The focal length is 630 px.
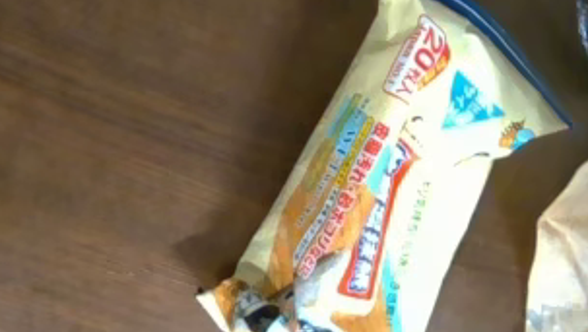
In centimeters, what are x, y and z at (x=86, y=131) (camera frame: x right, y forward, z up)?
(-10.6, 31.3, 1.8)

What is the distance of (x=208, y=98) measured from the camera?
0.328 metres

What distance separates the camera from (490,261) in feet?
1.254

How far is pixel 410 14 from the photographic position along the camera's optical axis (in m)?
0.298

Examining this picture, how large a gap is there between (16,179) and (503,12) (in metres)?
0.278

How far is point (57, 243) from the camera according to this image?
0.316 metres

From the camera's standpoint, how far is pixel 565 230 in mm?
353

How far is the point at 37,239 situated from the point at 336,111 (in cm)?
16.6

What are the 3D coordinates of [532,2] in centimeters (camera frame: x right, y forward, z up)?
(13.2, 36.9, 9.1)

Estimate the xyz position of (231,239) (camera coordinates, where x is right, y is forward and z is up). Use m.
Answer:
(-0.034, 0.340, -0.040)

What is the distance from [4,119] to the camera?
0.992ft

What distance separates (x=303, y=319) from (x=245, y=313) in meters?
0.029

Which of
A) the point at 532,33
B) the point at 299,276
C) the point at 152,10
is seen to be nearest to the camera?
the point at 299,276

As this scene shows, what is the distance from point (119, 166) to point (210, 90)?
6.1 cm

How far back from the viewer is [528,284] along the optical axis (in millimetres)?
389

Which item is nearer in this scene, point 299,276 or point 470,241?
point 299,276

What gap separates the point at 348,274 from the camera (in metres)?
0.304

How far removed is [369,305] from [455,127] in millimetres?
99

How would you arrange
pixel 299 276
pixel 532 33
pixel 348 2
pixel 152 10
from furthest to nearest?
pixel 532 33 > pixel 348 2 > pixel 152 10 > pixel 299 276

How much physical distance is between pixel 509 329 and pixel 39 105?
11.81 inches

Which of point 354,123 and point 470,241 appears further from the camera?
point 470,241

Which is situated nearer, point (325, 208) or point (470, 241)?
point (325, 208)

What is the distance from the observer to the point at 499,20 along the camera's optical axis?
1.200 ft
